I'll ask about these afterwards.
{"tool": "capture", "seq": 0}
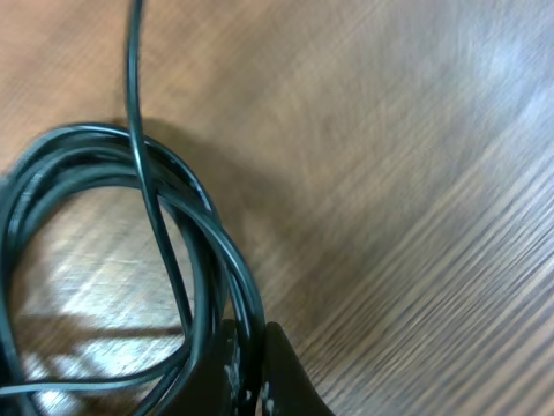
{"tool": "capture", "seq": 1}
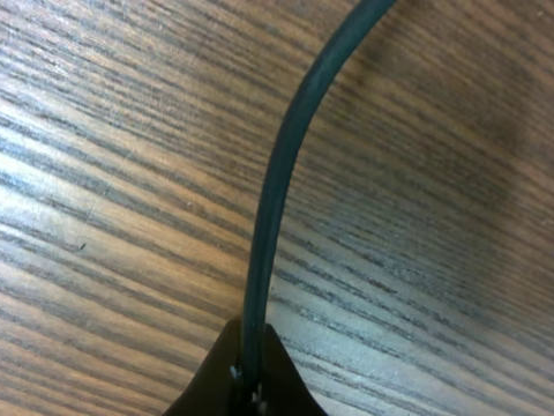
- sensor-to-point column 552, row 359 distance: 12.1 cm
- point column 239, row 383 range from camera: 6.9 cm
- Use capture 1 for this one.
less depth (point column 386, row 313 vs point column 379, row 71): point column 379, row 71
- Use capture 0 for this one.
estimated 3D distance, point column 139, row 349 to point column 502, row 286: 11.7 cm
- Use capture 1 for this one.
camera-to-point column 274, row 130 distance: 7.9 cm
